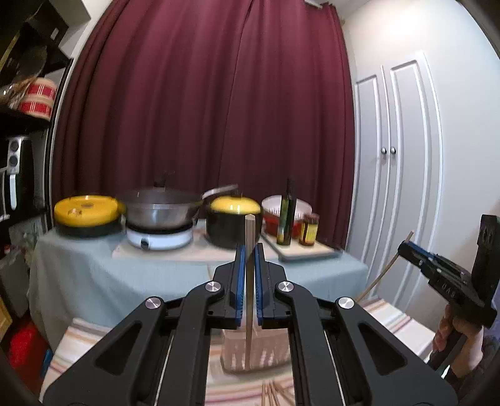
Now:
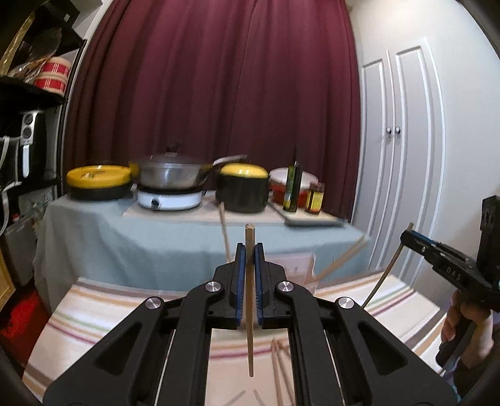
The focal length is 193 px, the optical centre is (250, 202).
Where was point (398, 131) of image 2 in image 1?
[394, 152]
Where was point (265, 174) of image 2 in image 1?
[257, 209]
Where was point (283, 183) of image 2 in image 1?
[277, 214]
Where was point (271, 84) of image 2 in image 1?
[262, 107]
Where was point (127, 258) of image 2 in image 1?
[120, 299]
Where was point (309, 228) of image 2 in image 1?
[303, 262]
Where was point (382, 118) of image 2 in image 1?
[377, 138]
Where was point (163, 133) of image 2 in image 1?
[152, 161]
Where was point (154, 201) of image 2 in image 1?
[143, 242]
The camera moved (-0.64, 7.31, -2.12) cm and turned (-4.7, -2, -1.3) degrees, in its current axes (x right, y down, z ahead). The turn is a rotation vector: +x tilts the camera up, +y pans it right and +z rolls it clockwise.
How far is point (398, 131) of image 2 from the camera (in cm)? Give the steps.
In image 1: (394, 152)
Lens distortion: too large to triangulate
Estimated depth ≈ 77.1 cm
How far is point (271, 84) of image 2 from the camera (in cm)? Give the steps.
In image 1: (262, 107)
Lens distortion: too large to triangulate
Estimated depth ≈ 92.2 cm
